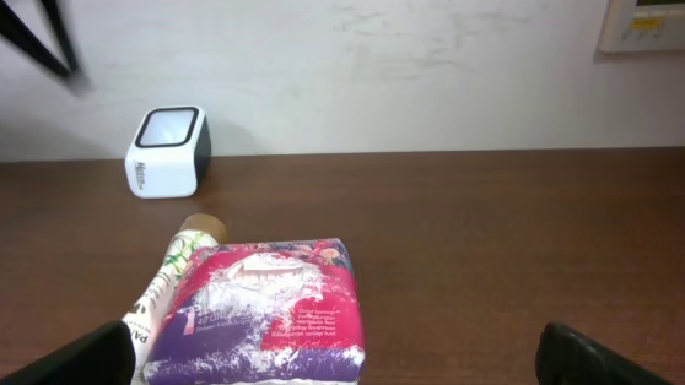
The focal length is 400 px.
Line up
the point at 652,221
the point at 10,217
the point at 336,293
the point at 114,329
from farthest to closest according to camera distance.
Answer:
the point at 10,217, the point at 652,221, the point at 336,293, the point at 114,329

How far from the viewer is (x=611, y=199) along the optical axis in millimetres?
486

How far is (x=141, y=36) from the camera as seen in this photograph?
56.0 centimetres

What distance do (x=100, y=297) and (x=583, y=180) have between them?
0.577m

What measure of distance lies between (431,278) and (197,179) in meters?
0.332

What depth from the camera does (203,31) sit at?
1.826 ft

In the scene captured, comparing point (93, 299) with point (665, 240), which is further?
point (665, 240)

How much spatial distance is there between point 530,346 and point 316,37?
457 millimetres

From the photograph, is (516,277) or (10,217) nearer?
(516,277)

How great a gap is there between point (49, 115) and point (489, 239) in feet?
2.218

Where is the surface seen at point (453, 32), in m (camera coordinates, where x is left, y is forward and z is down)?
(-0.152, 0.553, -0.219)

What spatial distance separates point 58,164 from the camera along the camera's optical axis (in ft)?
2.068

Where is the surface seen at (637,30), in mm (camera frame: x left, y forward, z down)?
(-397, 548, -219)

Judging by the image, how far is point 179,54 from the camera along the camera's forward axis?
0.572 meters

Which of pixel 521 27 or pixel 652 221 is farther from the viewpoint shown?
pixel 521 27

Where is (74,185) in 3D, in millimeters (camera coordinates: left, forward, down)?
(388, 560, -10)

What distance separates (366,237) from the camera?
1.406ft

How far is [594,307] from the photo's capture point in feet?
1.092

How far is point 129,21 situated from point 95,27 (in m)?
0.053

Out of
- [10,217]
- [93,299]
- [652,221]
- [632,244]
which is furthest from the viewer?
[10,217]

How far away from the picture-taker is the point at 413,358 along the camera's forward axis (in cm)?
29.3

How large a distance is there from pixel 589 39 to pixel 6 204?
2.701 feet

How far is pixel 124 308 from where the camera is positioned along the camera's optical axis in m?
0.343
